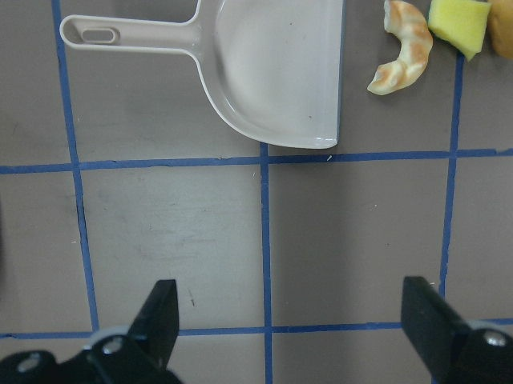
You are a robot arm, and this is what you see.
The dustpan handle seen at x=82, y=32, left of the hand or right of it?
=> left
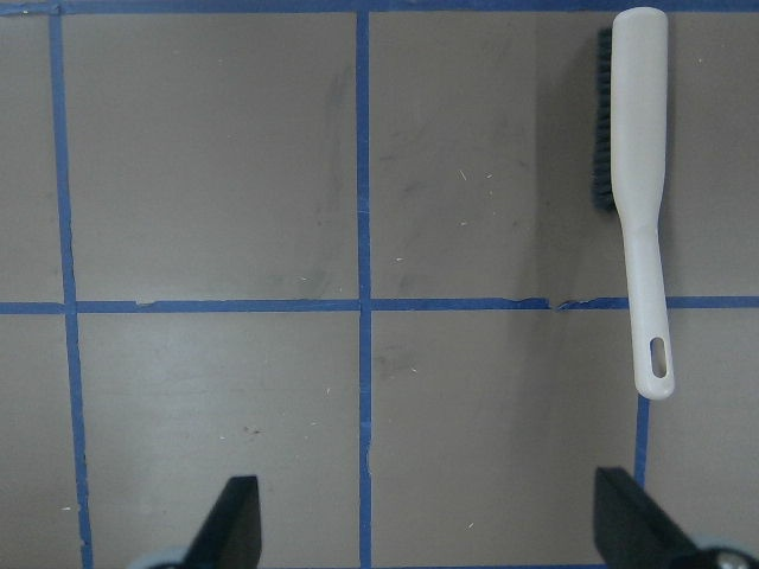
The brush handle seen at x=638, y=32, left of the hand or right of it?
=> right
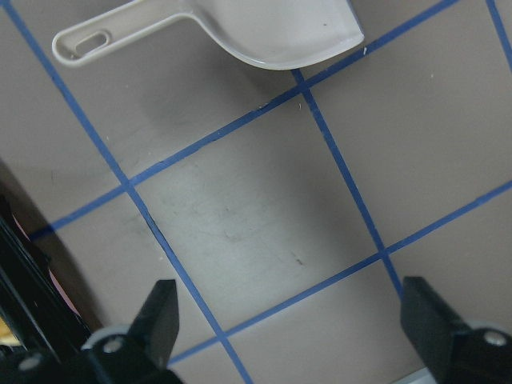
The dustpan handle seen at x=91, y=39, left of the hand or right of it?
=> left
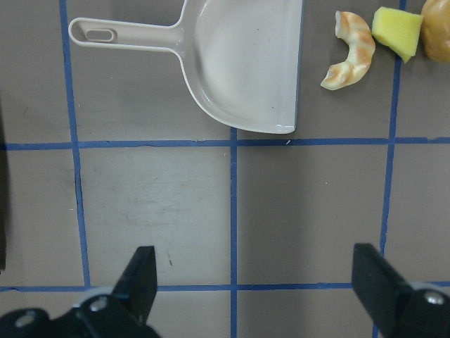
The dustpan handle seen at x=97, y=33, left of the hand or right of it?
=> left
